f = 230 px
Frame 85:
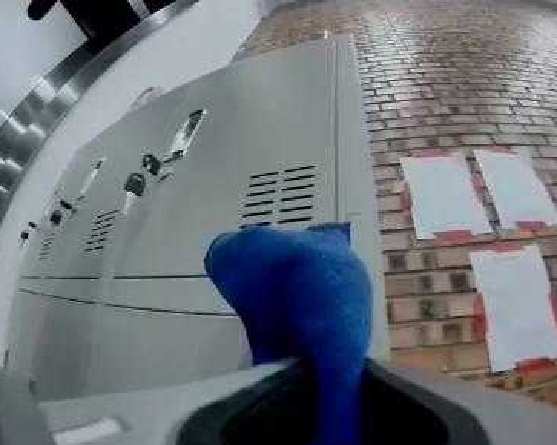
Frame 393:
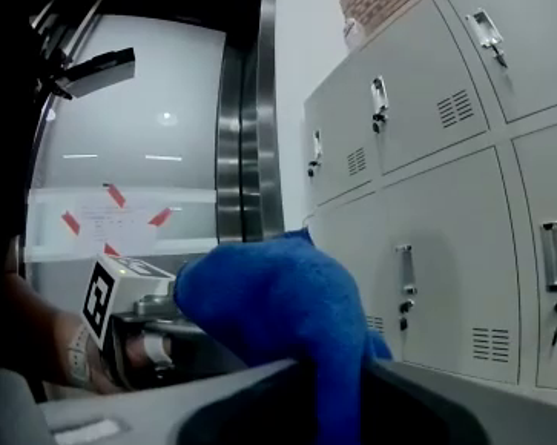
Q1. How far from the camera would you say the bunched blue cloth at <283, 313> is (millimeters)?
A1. Around 98 millimeters.

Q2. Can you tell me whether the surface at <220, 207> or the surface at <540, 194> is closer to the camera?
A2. The surface at <540, 194>.

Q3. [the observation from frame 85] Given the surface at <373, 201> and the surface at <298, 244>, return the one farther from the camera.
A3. The surface at <373, 201>.

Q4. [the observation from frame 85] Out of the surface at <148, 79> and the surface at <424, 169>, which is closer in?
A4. The surface at <424, 169>.

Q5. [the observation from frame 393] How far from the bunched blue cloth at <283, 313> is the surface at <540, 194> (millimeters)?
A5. Around 404 millimeters.

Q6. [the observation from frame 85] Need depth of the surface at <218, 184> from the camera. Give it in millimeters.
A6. Around 250 millimeters.

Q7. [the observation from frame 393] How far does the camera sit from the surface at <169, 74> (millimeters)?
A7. Around 982 millimeters.

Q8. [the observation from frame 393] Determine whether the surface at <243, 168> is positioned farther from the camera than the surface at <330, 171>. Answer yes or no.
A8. Yes.

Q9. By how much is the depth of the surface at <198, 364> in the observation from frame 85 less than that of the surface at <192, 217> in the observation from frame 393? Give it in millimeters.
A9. 717 millimeters.

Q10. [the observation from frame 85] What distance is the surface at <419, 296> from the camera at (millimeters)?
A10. Around 459 millimeters.

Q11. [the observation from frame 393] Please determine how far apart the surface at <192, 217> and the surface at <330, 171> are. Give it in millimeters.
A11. Around 528 millimeters.

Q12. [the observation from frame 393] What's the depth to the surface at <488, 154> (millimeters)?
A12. Around 284 millimeters.

